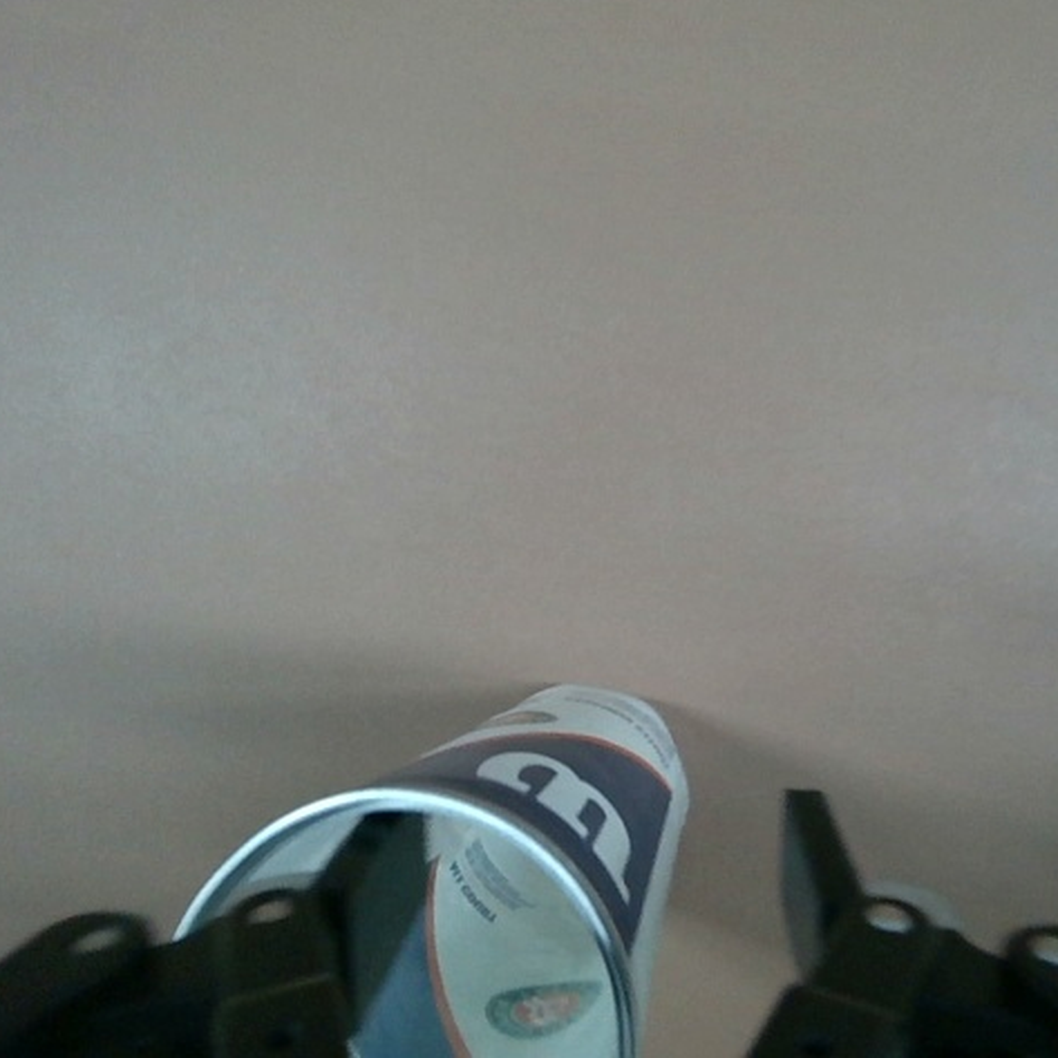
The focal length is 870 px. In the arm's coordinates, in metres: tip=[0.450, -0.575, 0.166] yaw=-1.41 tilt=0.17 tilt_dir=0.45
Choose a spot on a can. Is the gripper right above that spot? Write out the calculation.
Can: pixel (551, 824)
Where the gripper would land: (603, 858)
Offset right in the image ≈ -0.006 m
Offset up in the image ≈ 0.011 m
Image right, in the arm's axes = (cos(yaw), sin(yaw)) = (cos(-1.41), sin(-1.41)) = (0.160, -0.987)
Image up, in the arm's axes = (-sin(yaw), cos(yaw)) = (0.987, 0.160)
Move = offset right * image right + offset up * image up = -0.006 * (0.160, -0.987) + 0.011 * (0.987, 0.160) = (0.010, 0.008) m
Goal = tip + move = (0.450, -0.575) + (0.010, 0.008) = (0.460, -0.567) m
Length of the move = sqrt(0.010^2 + 0.008^2) = 0.013 m
Lined up (within 0.02 m)? 0.013 < 0.02, so yes
